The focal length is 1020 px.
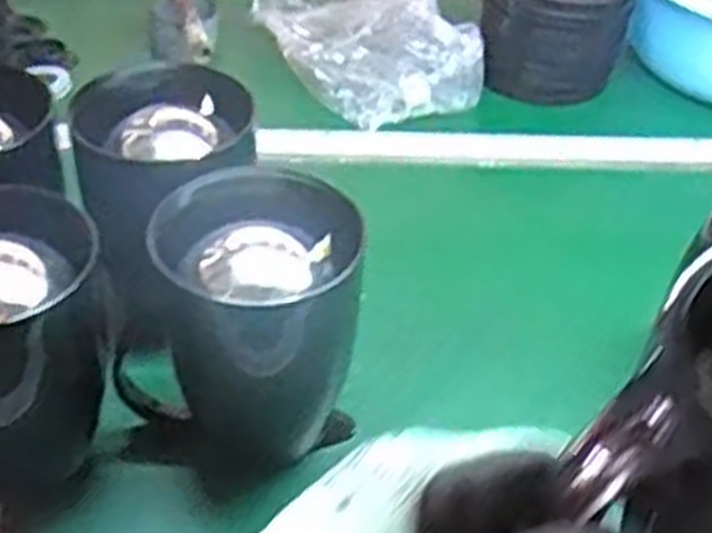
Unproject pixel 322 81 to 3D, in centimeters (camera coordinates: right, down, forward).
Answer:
(-3.5, -19.5, 108.3)

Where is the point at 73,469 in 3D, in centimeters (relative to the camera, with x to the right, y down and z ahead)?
(-19.5, 14.0, 70.8)

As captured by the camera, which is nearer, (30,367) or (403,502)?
(403,502)

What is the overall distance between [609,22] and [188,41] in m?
0.457

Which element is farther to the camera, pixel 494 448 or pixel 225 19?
pixel 225 19

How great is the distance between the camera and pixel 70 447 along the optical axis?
2.291 ft

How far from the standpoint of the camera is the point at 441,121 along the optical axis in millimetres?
1061

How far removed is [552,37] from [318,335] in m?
0.592

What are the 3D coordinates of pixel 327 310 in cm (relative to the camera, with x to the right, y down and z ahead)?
(-1.8, 2.8, 66.0)

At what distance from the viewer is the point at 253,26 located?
1173 mm

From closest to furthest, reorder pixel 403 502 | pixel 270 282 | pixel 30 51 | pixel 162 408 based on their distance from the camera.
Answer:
pixel 403 502 → pixel 270 282 → pixel 162 408 → pixel 30 51

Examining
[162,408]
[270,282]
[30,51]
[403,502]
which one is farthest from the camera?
[30,51]

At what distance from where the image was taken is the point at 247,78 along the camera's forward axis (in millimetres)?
1192

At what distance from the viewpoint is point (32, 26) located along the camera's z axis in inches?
44.28

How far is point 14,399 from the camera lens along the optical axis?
658 millimetres

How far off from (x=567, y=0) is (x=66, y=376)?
69.8cm

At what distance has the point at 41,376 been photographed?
2.168 feet

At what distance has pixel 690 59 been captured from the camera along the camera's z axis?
113.6 cm

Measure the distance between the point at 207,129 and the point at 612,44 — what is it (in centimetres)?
56.6

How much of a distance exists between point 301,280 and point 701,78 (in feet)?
2.256

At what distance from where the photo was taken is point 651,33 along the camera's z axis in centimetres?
112.6

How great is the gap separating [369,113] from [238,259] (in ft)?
1.436
